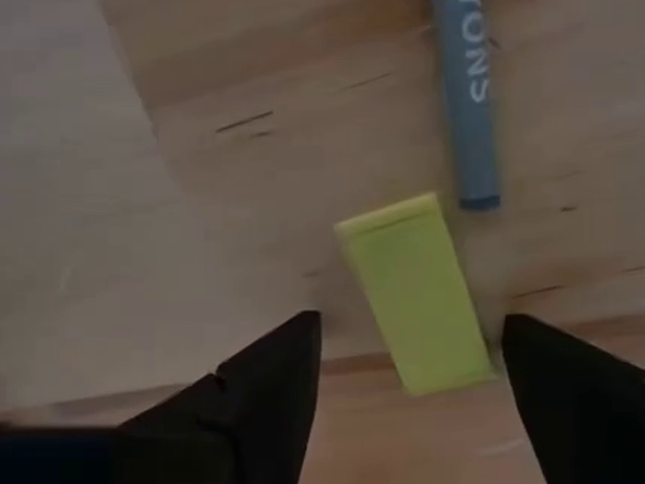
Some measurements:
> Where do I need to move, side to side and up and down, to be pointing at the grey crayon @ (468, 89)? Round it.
1cm to the right, 5cm up
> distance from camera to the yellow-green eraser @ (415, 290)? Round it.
10cm
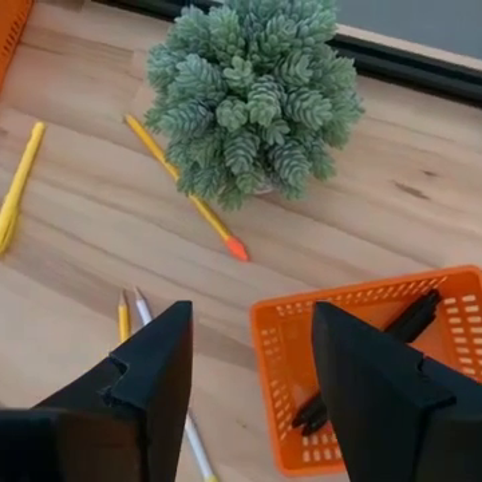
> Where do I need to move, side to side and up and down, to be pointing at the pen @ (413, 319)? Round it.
13cm to the right, 11cm down
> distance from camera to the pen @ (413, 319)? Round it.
32cm
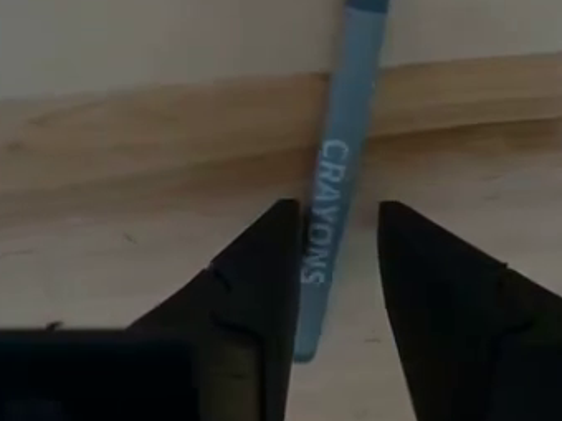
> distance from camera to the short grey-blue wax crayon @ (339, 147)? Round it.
11cm
